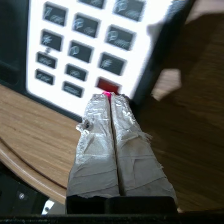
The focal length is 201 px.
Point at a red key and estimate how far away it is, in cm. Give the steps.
Location: (107, 84)
Endpoints: (98, 81), (118, 91)
Size in pixels = √((118 - 98)² + (91 - 81)²) = 22 px
True size ≈ 1.3 cm
Distance = focal length · true size / size in pixels = 201 · 1.3 / 22 = 11.9 cm
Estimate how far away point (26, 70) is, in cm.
13.2
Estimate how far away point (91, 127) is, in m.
0.09
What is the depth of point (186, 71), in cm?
12.7
